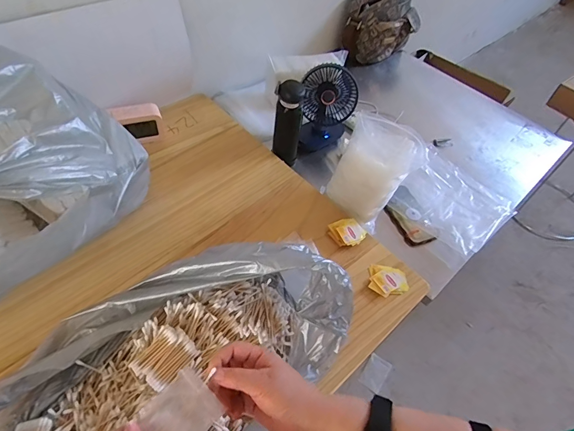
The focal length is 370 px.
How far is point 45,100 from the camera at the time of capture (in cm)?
52.8

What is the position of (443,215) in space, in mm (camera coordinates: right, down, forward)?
(386, -1, 905)

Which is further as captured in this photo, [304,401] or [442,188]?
[442,188]

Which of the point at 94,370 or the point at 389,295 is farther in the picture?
the point at 389,295

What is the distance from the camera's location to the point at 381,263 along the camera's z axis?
0.751 metres

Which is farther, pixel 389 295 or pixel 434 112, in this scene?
pixel 434 112

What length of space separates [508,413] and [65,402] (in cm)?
118.8

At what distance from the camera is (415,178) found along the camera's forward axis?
3.185ft

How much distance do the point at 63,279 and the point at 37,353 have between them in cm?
14.8

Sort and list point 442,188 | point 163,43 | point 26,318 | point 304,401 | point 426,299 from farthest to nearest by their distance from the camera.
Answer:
1. point 442,188
2. point 163,43
3. point 426,299
4. point 26,318
5. point 304,401

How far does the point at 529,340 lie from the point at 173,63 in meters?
1.407

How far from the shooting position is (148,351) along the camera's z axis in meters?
0.536

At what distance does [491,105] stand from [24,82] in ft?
4.387

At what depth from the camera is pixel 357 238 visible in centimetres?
76.6

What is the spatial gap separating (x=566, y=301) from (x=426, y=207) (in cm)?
87.9

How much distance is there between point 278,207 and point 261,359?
437mm

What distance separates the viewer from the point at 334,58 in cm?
108.5

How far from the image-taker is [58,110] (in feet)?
1.754

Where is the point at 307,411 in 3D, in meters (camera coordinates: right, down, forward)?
(0.022, 0.206, 0.386)

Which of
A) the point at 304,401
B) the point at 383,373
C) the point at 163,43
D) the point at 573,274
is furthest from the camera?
the point at 573,274

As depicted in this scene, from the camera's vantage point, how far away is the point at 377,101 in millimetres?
1469

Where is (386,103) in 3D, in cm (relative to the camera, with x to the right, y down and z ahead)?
(40.5, -45.4, 148.6)

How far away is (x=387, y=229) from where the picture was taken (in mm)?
885
